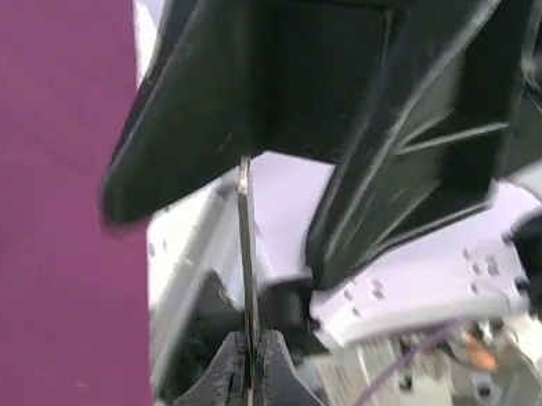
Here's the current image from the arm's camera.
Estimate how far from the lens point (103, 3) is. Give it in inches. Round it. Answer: 23
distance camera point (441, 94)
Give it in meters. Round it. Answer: 0.14
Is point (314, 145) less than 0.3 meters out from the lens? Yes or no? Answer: Yes.
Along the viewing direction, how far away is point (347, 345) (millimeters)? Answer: 514
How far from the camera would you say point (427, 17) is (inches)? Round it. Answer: 5
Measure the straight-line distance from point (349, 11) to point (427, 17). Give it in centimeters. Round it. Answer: 4
